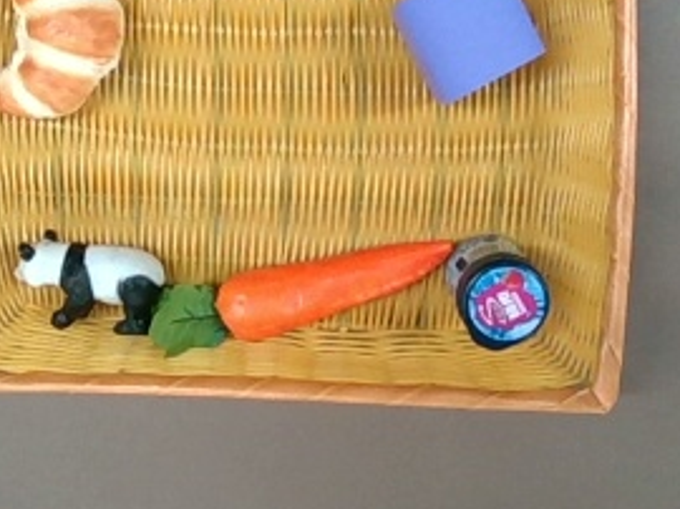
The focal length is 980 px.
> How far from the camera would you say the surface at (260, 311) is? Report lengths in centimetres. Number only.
57.0
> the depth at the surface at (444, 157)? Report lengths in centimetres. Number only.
58.8
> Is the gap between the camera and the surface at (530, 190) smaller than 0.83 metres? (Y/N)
Y
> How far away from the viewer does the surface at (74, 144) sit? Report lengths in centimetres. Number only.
58.8
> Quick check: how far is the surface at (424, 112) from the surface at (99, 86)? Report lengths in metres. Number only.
0.195
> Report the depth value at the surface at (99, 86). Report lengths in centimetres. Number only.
58.2
